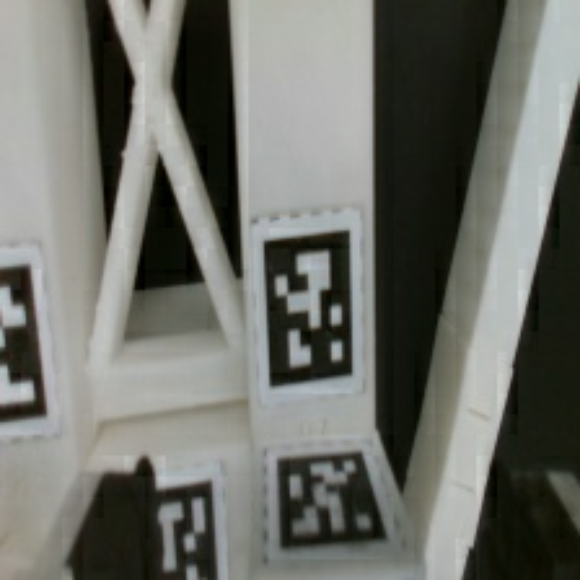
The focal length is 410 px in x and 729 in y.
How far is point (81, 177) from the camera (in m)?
0.099
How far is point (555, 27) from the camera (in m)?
0.160
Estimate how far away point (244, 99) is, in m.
0.086
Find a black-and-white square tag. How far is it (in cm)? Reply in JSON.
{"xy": [306, 278], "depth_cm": 9.0}
